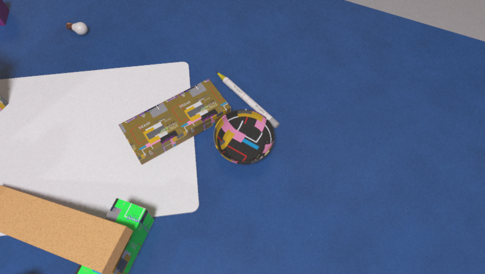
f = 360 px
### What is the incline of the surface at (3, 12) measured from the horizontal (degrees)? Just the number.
90

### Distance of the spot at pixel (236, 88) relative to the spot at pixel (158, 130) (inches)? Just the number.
6

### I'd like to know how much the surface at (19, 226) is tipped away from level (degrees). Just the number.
15

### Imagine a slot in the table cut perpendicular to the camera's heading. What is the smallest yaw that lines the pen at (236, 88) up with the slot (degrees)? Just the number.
47

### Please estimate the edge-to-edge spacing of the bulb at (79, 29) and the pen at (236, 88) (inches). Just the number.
10

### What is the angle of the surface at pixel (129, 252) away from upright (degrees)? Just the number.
0

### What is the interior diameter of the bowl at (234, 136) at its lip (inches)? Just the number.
3

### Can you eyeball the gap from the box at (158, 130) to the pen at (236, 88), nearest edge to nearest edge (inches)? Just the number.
1

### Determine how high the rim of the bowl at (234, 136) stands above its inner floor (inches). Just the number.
1

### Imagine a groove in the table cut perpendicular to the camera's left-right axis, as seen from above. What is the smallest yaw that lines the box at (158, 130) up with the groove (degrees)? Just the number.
56

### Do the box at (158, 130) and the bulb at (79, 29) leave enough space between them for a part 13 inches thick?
No.

